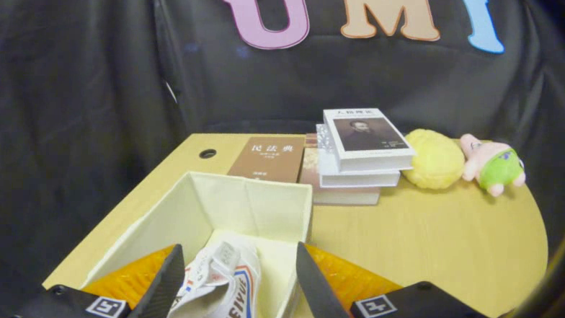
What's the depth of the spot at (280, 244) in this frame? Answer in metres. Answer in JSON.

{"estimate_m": 0.382}

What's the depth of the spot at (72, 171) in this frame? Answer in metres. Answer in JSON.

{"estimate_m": 0.549}

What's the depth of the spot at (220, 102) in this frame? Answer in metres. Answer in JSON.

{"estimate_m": 1.011}

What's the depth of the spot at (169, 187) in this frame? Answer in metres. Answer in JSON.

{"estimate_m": 0.615}

